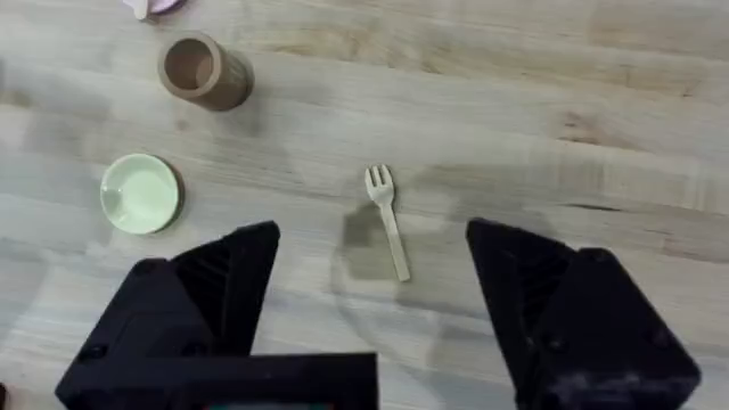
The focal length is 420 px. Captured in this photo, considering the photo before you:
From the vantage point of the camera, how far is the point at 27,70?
427 mm

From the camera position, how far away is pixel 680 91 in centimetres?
38.1

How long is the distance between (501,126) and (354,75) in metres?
0.148

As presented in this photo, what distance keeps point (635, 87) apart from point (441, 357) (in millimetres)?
311

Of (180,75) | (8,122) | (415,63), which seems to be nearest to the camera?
(180,75)

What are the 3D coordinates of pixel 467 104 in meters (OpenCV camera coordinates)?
(0.093, -0.090, 0.395)

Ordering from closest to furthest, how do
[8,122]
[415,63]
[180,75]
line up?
[180,75]
[415,63]
[8,122]

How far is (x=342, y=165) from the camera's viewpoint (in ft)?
1.327

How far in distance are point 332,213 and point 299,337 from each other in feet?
0.416

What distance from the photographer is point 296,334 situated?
410 mm

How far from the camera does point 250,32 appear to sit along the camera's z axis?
16.11 inches

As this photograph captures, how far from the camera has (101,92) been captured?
421 mm

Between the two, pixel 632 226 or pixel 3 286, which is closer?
pixel 632 226

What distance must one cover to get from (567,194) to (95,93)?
18.73 inches

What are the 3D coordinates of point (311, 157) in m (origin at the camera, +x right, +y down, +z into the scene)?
(-0.056, -0.040, 0.406)

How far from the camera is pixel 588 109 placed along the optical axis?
38.7 centimetres

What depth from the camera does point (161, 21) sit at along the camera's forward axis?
0.416 metres

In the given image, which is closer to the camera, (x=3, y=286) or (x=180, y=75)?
(x=180, y=75)

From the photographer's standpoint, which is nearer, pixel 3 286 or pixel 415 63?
pixel 415 63

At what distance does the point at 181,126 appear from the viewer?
1.364 ft

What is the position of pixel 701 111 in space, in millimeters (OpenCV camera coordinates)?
(303, -81, 380)

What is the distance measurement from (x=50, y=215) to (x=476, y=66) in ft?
1.485

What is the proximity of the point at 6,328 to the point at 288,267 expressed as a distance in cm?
30.6
